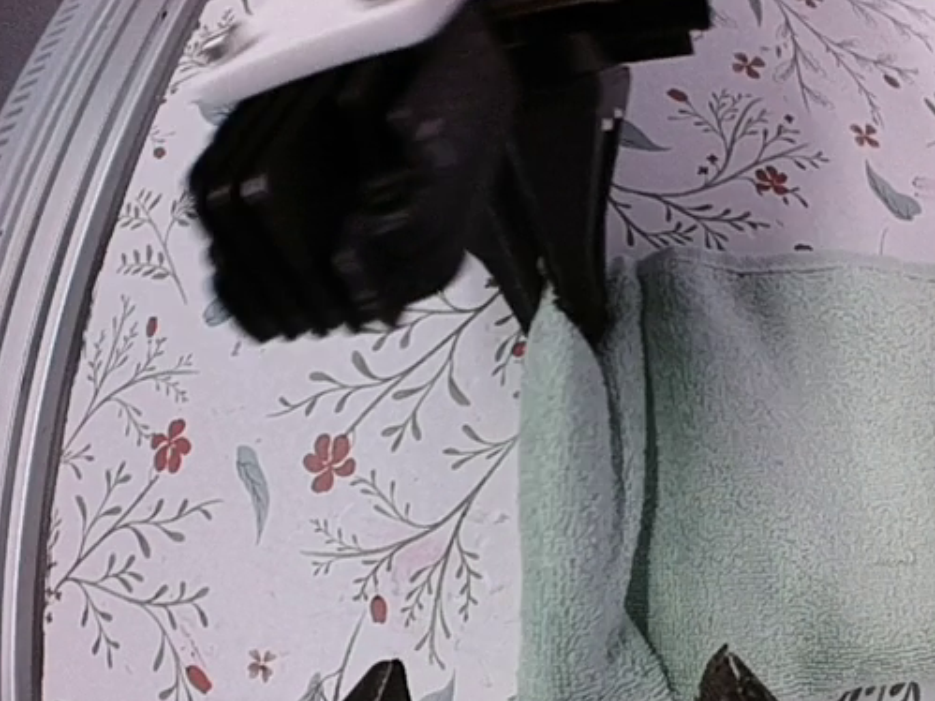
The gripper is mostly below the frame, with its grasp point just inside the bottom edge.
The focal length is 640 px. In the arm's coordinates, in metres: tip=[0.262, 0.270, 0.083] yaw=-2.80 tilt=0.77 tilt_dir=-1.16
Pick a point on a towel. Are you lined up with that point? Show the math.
Towel: at (819, 463)
Going straight down, the gripper lands at: (568, 652)
Error right in the image ≈ 0.070 m
Error up in the image ≈ 0.045 m
Image right, in the arm's axes = (cos(yaw), sin(yaw)) = (cos(-2.80), sin(-2.80)) = (-0.942, -0.335)
Image up, in the arm's axes = (-sin(yaw), cos(yaw)) = (0.335, -0.942)
Move = error right × image right + error up × image up = 0.070 × (-0.942, -0.335) + 0.045 × (0.335, -0.942) = (-0.051, -0.066) m
New position = tip + move = (0.262, 0.270) + (-0.051, -0.066) = (0.211, 0.204) m
Distance to move = √((-0.051)² + (-0.066)²) = 0.083 m
Lined up (within 0.02 m)? 0.083 ≥ 0.02, so no
